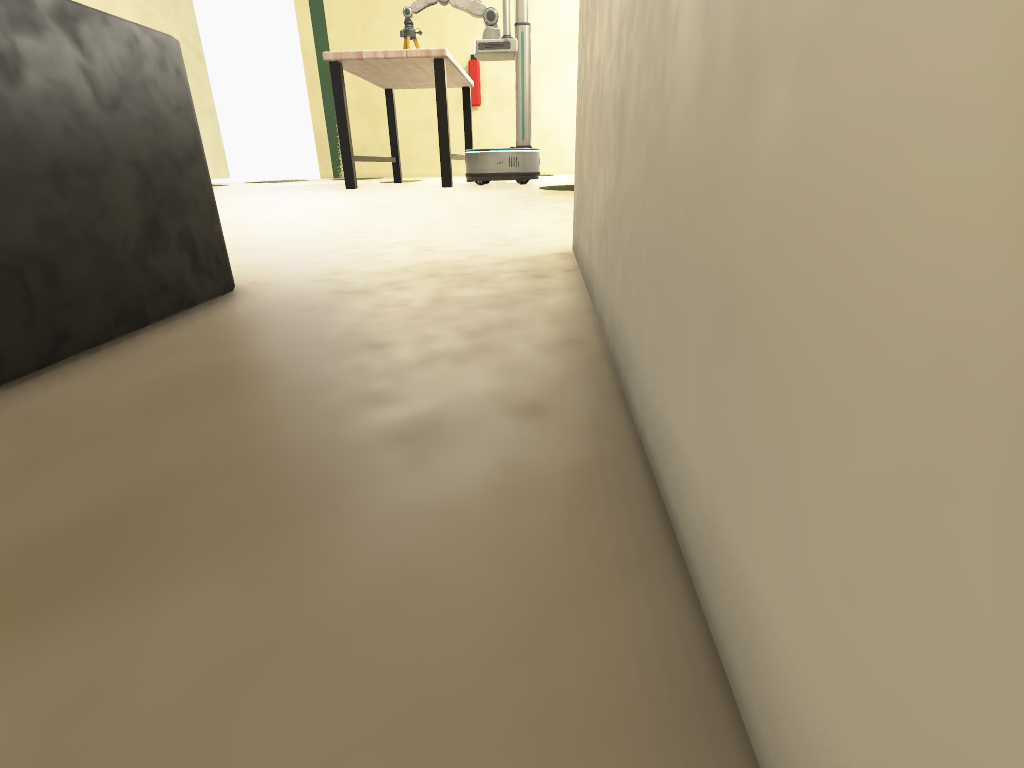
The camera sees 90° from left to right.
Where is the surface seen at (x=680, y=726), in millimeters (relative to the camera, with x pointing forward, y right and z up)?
(133, 44, -89)

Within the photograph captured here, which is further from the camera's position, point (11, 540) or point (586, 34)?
point (586, 34)

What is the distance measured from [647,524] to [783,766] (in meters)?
0.099

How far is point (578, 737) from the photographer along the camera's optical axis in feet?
0.430

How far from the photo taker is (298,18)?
271.60 inches

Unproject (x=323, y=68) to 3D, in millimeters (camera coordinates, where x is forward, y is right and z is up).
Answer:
(7114, -2607, 4364)

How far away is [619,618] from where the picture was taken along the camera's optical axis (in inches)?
6.50

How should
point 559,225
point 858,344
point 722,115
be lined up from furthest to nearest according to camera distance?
point 559,225
point 722,115
point 858,344

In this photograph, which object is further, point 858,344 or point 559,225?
point 559,225

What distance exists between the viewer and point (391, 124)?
4584 mm

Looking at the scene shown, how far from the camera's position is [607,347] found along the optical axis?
0.409 m

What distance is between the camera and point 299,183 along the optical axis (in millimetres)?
5304

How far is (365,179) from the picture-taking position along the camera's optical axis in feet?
20.895

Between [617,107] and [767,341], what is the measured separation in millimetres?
305

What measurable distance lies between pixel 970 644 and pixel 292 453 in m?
0.263

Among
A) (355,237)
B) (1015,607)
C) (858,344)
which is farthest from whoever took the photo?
(355,237)

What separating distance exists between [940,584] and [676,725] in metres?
0.091

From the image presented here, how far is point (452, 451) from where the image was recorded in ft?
0.865

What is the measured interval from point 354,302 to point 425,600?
44.3cm

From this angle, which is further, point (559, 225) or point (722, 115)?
point (559, 225)

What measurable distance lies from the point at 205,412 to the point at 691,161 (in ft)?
0.973

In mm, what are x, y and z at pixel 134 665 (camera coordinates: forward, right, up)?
(152, -112, -83)

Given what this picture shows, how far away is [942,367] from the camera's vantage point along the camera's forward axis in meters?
0.068
